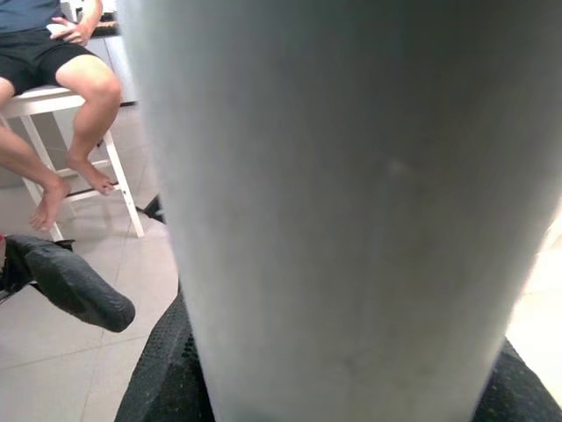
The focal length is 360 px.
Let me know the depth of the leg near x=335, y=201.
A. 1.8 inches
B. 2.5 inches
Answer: A
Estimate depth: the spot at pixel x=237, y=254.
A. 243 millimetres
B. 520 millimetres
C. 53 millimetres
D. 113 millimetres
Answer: C
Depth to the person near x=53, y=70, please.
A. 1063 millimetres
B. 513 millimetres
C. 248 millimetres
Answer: A
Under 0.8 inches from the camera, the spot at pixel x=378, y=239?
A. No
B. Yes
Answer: A
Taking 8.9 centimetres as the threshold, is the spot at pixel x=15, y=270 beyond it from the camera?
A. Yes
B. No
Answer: A
